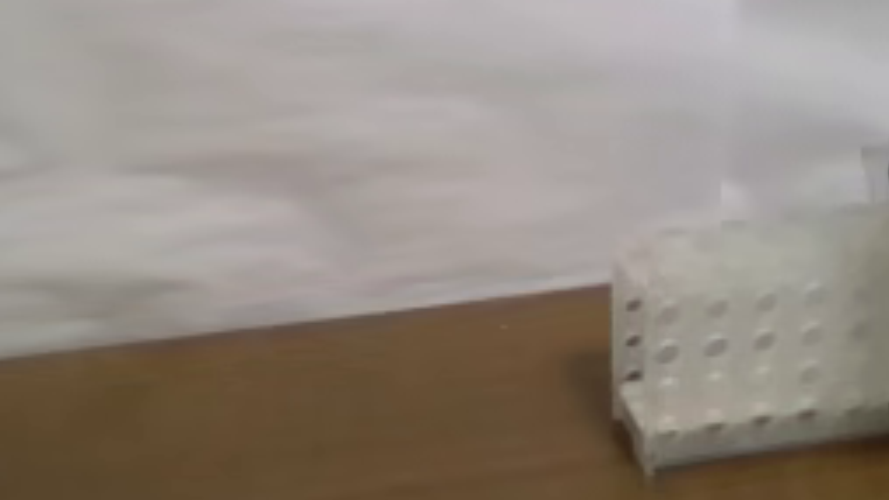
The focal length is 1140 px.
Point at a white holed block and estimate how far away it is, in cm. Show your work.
Position in the image: (817, 337)
Edge pixels: (806, 210), (838, 438)
Apparent size = √((838 - 806)² + (438 - 210)²) = 230 px
True size ≈ 10.6 cm
Depth = focal length × true size / apparent size = 1140 × 10.6 / 230 = 52.5 cm
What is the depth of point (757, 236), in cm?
52.6
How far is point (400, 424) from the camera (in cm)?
57.1
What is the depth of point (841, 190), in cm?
68.8
